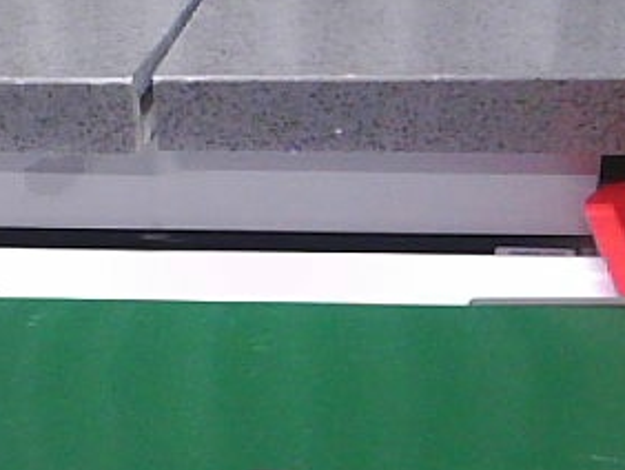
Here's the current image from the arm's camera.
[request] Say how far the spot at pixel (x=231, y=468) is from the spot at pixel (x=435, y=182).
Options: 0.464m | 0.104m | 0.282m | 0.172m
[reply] 0.282m
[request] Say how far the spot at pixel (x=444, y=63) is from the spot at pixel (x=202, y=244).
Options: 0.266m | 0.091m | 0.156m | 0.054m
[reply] 0.156m
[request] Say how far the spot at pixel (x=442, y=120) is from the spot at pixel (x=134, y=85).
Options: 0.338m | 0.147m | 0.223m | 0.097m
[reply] 0.147m
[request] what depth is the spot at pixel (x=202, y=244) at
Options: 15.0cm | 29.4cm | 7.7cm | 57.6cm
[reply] 57.6cm
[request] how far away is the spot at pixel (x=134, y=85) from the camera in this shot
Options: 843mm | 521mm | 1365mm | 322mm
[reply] 521mm
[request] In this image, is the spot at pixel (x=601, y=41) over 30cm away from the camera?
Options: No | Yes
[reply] Yes
